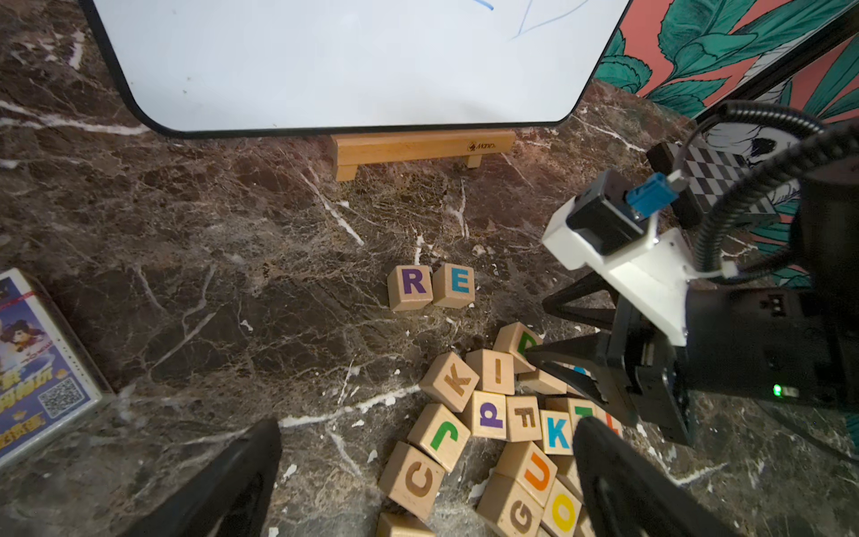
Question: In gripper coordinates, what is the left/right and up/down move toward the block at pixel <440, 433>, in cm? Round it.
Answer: 1 to the right, 11 down

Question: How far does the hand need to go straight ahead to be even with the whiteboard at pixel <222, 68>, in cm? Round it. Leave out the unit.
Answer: 15

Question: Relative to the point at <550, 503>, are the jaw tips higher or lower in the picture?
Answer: higher

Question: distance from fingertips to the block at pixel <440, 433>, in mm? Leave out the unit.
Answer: 132

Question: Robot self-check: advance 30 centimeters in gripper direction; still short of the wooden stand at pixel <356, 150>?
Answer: no

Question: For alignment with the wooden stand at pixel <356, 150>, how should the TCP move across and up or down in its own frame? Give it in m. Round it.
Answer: 0.05 to the left, 0.05 up

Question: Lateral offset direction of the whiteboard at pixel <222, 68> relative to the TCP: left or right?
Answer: left

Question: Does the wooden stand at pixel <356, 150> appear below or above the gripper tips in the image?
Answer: above

